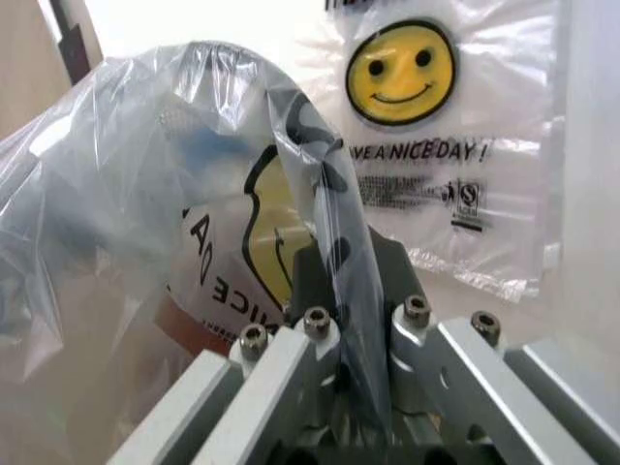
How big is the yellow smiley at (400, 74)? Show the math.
Real size ≈ 13.5 cm
Edges: (350, 100), (452, 48)
Size in the image = √((452 − 350)² + (100 − 48)²) = 114 px
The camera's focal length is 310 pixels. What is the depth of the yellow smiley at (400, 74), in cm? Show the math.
Depth = focal length × real size ÷ size in the image = 310 × 13.5 ÷ 114 = 36.7 cm
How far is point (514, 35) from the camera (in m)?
0.312
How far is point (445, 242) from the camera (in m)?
0.414
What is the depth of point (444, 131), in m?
0.377
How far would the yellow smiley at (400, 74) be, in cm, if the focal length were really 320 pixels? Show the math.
Depth = focal length × real size ÷ size in the image = 320 × 13.5 ÷ 114 = 37.9 cm
